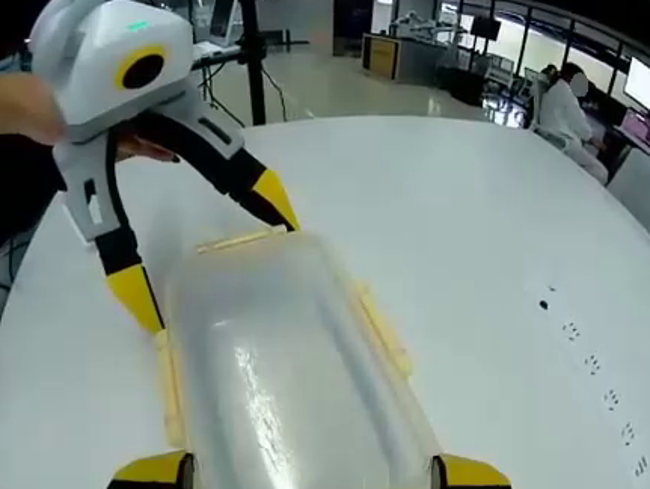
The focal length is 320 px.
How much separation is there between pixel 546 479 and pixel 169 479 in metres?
0.25

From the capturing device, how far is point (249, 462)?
0.444 feet

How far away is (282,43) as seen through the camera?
533.5cm

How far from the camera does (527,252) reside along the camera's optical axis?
33.3 cm

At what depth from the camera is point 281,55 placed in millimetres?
5548

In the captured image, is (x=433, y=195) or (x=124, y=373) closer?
(x=124, y=373)

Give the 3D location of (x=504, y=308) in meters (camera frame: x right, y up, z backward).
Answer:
(0.172, -0.054, -0.266)

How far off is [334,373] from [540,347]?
0.669 ft

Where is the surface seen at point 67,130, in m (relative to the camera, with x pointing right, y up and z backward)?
(-0.137, 0.072, -0.124)

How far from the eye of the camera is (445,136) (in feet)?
1.95

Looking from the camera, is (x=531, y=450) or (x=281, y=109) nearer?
(x=531, y=450)

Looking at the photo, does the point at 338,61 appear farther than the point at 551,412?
Yes

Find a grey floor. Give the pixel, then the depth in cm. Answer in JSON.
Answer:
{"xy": [329, 76], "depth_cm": 420.6}

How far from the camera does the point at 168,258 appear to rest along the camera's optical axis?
293mm

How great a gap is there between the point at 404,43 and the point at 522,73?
1863 mm

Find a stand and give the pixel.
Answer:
[251,30]

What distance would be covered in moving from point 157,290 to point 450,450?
0.28 metres

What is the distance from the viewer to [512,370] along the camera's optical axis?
216 mm

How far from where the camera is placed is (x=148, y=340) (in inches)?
8.74
